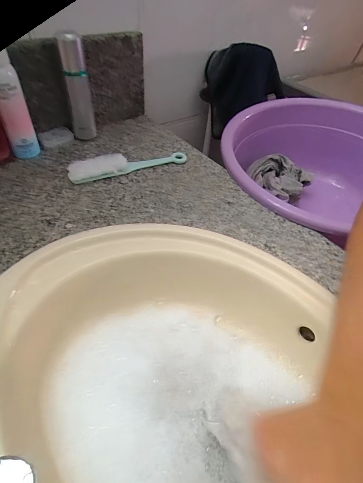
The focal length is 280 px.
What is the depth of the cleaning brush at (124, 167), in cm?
48.5
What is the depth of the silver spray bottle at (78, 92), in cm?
48.6
